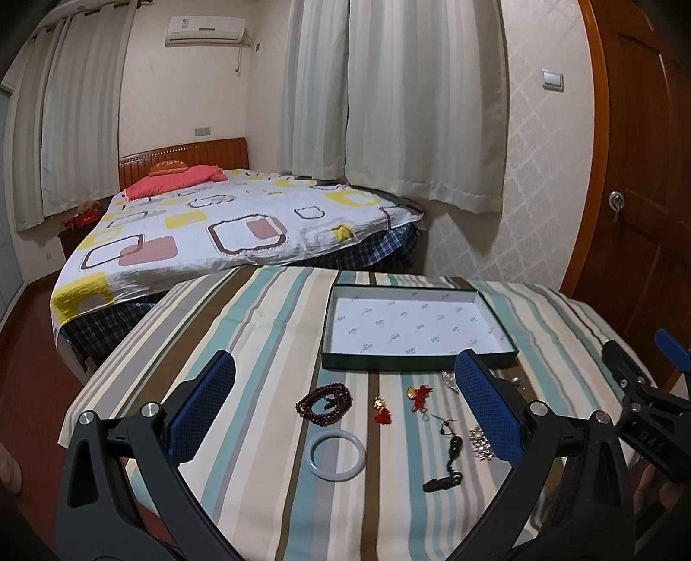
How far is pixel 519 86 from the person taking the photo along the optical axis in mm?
652

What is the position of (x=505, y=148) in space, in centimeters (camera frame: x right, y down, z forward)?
(62.4, -50.7, 80.8)

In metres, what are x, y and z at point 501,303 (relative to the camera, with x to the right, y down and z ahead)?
(0.370, 0.060, 0.556)

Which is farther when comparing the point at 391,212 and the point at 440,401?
the point at 391,212

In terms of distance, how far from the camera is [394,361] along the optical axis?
374 mm

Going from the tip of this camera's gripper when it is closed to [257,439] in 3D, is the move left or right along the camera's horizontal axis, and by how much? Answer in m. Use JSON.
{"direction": "left", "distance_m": 0.108}

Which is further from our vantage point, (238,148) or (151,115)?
(238,148)

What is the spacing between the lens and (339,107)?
128.3 centimetres

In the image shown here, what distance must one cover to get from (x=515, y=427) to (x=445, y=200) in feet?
3.770

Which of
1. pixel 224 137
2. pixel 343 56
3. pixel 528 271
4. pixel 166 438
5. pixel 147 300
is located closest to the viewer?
pixel 166 438

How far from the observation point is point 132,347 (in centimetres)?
37.4

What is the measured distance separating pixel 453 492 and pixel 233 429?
276mm

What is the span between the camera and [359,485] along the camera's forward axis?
22.6 cm

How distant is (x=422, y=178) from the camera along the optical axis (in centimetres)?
108.3

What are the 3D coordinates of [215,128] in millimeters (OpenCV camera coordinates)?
(-1359, -1565, 2223)

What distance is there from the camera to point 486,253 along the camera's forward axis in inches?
40.84

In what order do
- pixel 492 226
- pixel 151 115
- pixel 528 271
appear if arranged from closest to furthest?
pixel 528 271 < pixel 492 226 < pixel 151 115

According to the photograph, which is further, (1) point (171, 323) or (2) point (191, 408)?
(1) point (171, 323)

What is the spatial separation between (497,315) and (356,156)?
1135mm

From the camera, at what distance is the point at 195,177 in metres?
1.839

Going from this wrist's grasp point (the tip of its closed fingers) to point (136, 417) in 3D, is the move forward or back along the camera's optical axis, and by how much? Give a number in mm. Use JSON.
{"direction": "back", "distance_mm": 75}

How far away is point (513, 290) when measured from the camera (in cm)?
63.9

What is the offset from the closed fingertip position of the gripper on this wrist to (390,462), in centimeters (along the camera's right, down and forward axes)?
(5.2, 18.0, 12.2)

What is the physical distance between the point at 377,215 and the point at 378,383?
833 millimetres

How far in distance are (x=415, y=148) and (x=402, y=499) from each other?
1167mm

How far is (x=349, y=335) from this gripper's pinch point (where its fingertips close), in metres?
0.339

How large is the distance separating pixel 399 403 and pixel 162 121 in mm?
2896
